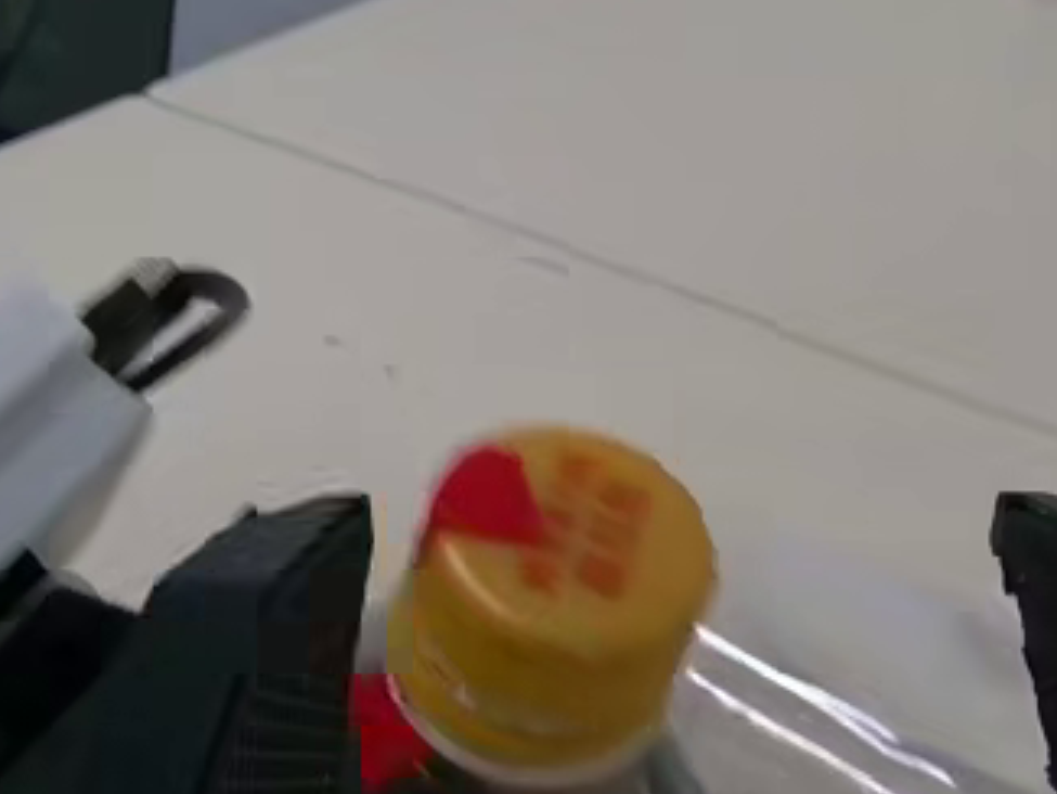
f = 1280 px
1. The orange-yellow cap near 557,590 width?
The orange-yellow cap near 557,590: about 2.7 centimeters.
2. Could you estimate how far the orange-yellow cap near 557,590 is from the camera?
Approximately 11.8 centimeters.
